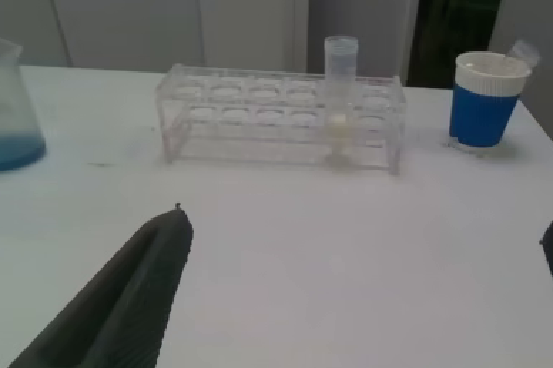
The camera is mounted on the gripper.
The estimated width of the blue-and-white paper cup located at 492,73 is 63 mm.
The estimated length of the blue-and-white paper cup located at 492,73 is 101 mm.
The blue-and-white paper cup located at 492,73 is at a depth of 496 mm.
